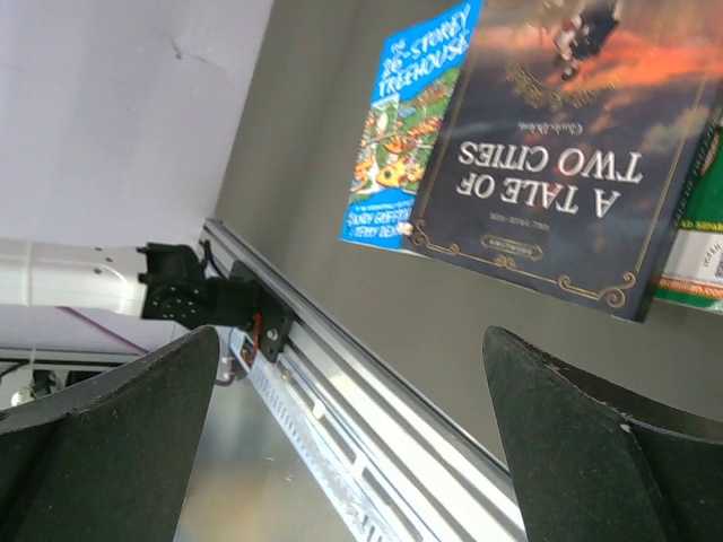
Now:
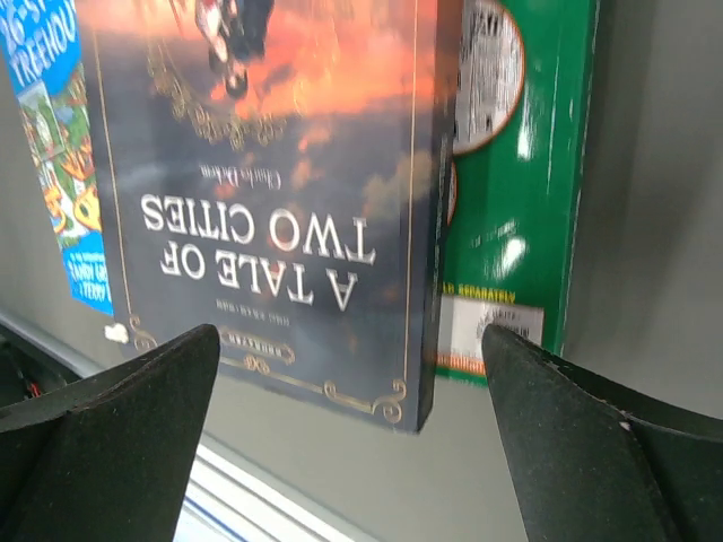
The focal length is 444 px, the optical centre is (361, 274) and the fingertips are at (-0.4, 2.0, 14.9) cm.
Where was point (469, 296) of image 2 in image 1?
[705, 229]
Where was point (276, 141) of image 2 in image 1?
[588, 105]
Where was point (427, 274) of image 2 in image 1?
[681, 193]
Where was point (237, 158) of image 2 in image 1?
[552, 116]
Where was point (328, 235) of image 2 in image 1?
[606, 164]
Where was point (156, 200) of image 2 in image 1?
[474, 145]
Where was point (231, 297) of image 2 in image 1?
[505, 210]
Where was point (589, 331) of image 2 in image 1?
out of view
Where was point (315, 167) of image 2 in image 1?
[612, 120]
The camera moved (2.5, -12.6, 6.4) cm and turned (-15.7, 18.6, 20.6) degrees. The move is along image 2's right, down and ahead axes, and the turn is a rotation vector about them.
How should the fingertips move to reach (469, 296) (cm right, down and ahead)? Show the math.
Match in image 1: (705, 229)
Lens distortion: small
Corrected for the turn = (705, 229) rotated by (15.7, -18.6, -20.6) degrees = (484, 31)
Shift in y = 31 − 296 = -265 px
Pixels from centre = 31 − 274 = -243 px
Depth = (focal length × move down − pixels from centre × move ahead) ÷ shift = (444 × (-12.6) − (-243) × 6.4) ÷ (-265) = (-5594.4 − (-1555.2)) ÷ (-265) = -4039.2 ÷ (-265) = 15.2 cm
Right of the camera = (x − centre x) × depth ÷ focal length = (469 − 361) × 15.2 ÷ 444 = 3.7 cm
Down from the camera = (y − centre y) × depth ÷ focal length = (296 − 274) × 15.2 ÷ 444 = 0.8 cm
Offset = (right, down, depth) − fingertips = (3.7, 0.8, 15.2) − (-0.4, 2.0, 14.9) = (4.1, -1.2, 0.3) cm
Would closing now pinch that exact spot? maybe
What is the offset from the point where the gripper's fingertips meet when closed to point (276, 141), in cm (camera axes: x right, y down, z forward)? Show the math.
Match in image 1: (588, 105)
Lens distortion: small
Corrected for the turn = (588, 105) rotated by (15.7, -18.6, -20.6) degrees = (353, -83)
Shift in y = -83 − 141 = -224 px
Pixels from centre = -83 − 274 = -357 px
Depth = (focal length × move down − pixels from centre × move ahead) ÷ shift = (444 × (-12.6) − (-357) × 6.4) ÷ (-224) = (-5594.4 − (-2284.8)) ÷ (-224) = -3309.6 ÷ (-224) = 14.8 cm
Right of the camera = (x − centre x) × depth ÷ focal length = (276 − 361) × 14.8 ÷ 444 = -2.8 cm
Down from the camera = (y − centre y) × depth ÷ focal length = (141 − 274) × 14.8 ÷ 444 = -4.4 cm
Offset = (right, down, depth) − fingertips = (-2.8, -4.4, 14.8) − (-0.4, 2.0, 14.9) = (-2.4, -6.4, -0.1) cm
Would closing now pinch that exact spot? no
